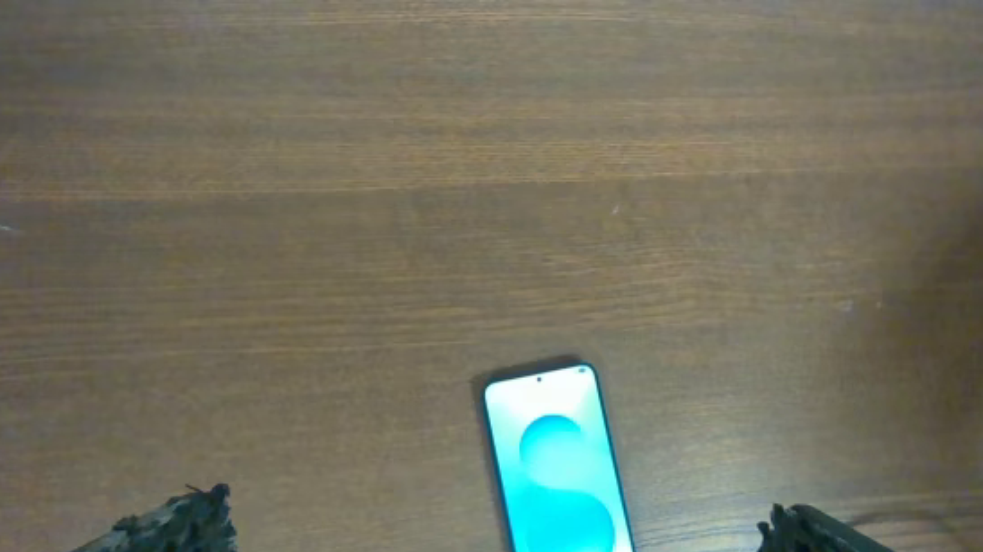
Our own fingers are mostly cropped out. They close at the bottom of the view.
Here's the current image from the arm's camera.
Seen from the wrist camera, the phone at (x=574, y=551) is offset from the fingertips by 4 centimeters right.
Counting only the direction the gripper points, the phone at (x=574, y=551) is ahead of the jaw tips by 19 centimeters.
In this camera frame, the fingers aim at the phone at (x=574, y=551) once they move down.
